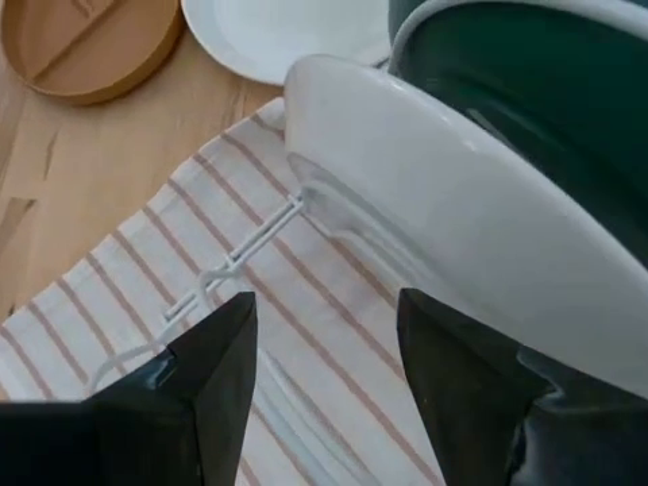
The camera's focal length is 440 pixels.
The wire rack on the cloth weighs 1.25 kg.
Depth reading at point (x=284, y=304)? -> Somewhere near 13.1 in.
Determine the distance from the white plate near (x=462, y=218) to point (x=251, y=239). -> roughly 9.5 in
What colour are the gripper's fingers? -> The gripper's fingers are black.
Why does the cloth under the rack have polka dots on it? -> The cloth doesn't have polka dots; it has stripes.
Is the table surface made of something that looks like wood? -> Yes, the table surface has a wood-like look.
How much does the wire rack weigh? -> The wire rack weighs 1.25 kg.
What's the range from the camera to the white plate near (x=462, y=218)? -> Around 4.8 in.
